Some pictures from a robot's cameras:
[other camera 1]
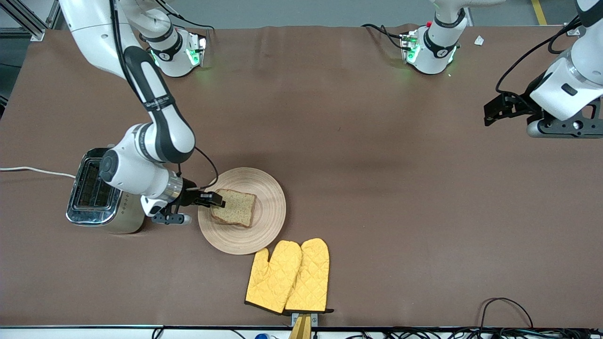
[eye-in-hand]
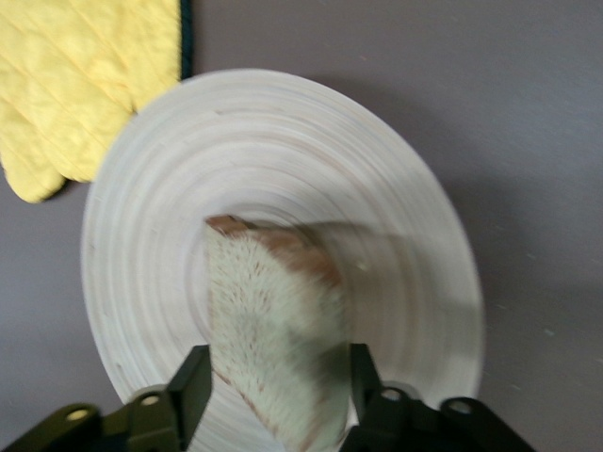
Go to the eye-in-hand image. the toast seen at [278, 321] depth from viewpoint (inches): 6.6
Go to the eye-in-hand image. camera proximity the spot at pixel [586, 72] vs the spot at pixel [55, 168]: spot at pixel [586, 72]
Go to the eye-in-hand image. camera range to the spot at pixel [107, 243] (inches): 11.7
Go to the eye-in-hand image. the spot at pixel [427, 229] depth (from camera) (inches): 7.9
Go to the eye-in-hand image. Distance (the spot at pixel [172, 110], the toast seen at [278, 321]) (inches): 6.7
